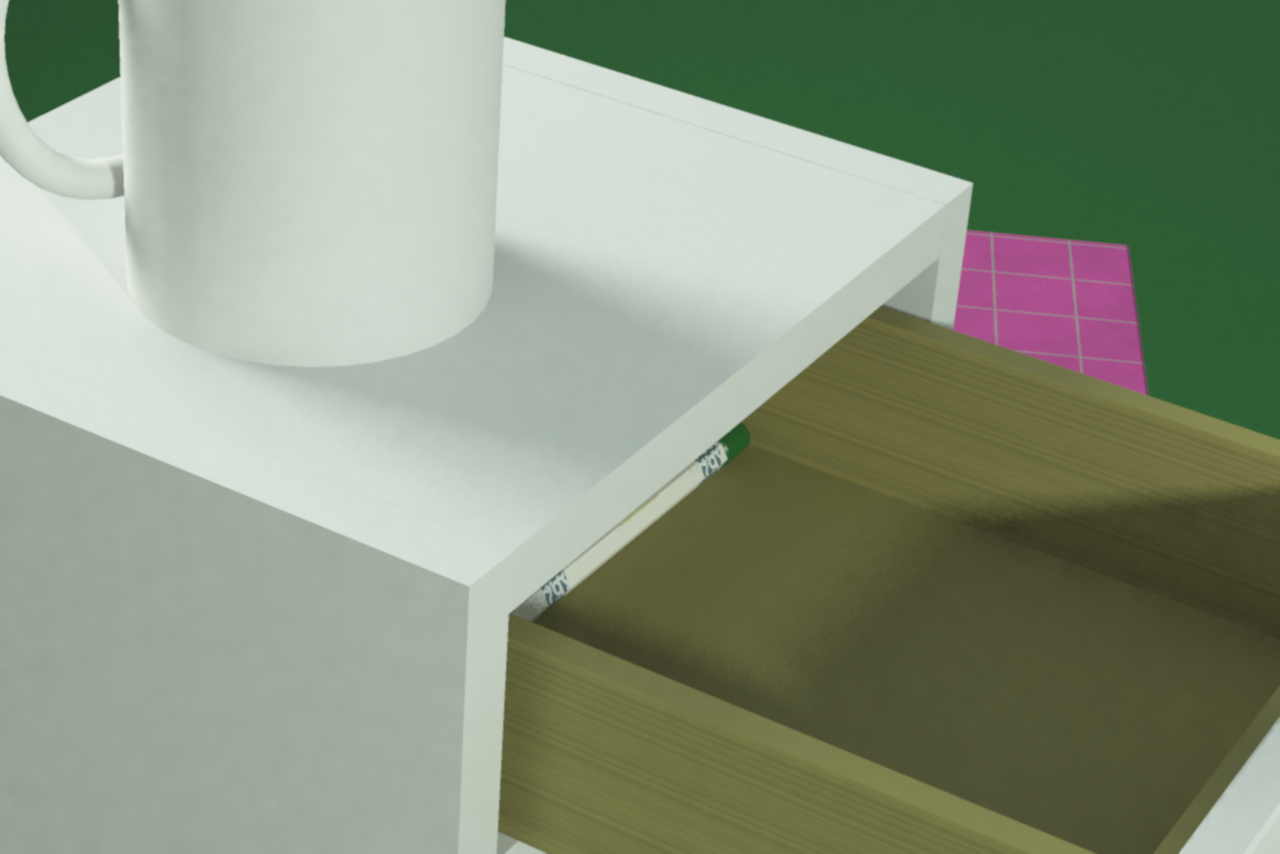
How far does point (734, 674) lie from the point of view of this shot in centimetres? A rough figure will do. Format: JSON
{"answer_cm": 73}

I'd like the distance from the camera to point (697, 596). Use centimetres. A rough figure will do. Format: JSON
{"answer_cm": 76}

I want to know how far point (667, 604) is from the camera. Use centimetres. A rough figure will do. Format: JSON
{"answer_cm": 76}

